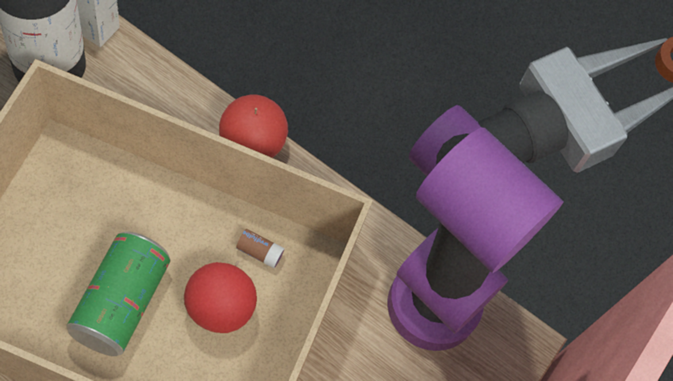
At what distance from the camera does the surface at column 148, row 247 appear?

107.5 centimeters

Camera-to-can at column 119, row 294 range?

104.7 centimeters

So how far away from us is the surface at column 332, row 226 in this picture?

115.4 centimeters

